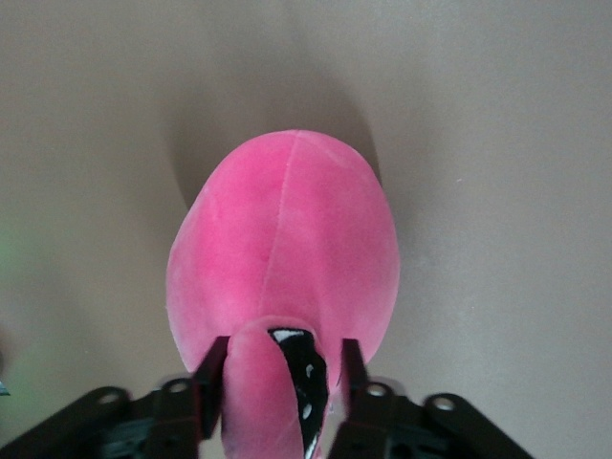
Which one is more in the foreground, the point at (335, 309) or the point at (225, 57)?
Answer:
point at (335, 309)
Depth reading at the point at (18, 83)? Report lengths in mm.
Answer:
266
Estimate the distance between the camera and the toy at (287, 240). Report lengths in mm.
Answer:
165
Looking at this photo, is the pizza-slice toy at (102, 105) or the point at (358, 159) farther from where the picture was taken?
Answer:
no pizza-slice toy visible
